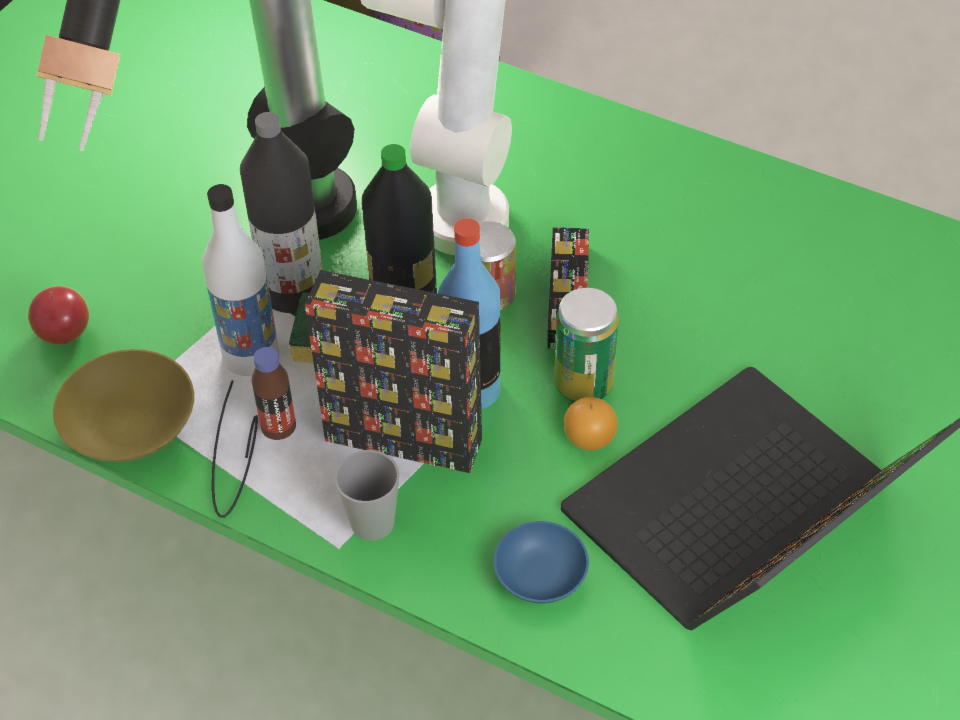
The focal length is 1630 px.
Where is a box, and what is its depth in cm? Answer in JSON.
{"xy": [397, 369], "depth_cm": 192.4}
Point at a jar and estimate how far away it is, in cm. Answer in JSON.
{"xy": [585, 344], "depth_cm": 202.1}
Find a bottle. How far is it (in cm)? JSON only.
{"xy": [399, 225], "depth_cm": 200.9}
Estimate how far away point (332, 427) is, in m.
2.054
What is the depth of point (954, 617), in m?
1.910
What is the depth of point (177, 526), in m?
2.960
